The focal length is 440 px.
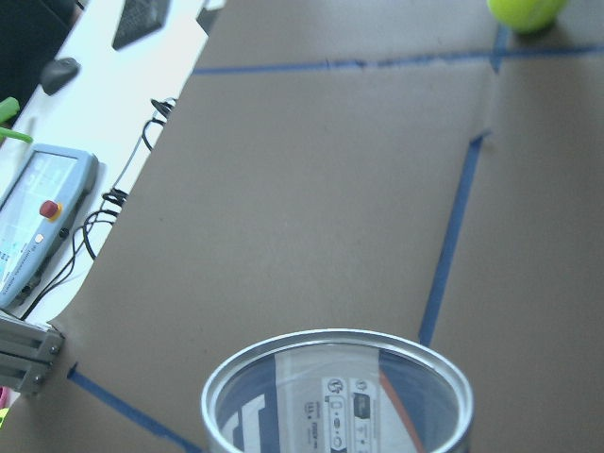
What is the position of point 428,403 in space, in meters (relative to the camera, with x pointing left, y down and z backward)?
(-0.044, 0.061, -0.153)

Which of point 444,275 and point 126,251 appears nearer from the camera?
point 444,275

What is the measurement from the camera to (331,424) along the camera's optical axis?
16.1 centimetres

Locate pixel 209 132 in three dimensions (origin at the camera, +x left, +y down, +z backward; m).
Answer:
(0.114, -0.119, -0.543)

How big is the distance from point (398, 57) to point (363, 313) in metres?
0.273

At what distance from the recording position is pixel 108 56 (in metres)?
0.992

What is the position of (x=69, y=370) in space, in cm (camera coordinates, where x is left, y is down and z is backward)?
(24.4, 14.8, -45.9)

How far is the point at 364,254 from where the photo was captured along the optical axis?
374 millimetres

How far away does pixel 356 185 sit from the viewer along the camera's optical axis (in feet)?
1.344

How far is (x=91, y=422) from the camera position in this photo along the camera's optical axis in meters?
0.421

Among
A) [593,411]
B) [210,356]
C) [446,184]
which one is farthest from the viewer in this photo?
[210,356]

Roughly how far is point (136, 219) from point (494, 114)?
1.331ft

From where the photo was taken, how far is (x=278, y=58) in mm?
546

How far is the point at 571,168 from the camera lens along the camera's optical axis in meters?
0.328

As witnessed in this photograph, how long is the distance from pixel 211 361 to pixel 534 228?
0.940ft

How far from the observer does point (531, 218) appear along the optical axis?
325 millimetres

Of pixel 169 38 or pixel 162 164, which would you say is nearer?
pixel 162 164

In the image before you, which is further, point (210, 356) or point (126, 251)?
point (126, 251)

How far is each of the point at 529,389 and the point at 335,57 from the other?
15.21 inches

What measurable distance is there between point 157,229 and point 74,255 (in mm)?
274

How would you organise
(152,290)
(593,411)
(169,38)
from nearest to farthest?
(593,411) < (152,290) < (169,38)

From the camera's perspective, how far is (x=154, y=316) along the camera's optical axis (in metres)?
0.447

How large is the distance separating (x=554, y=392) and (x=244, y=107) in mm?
427
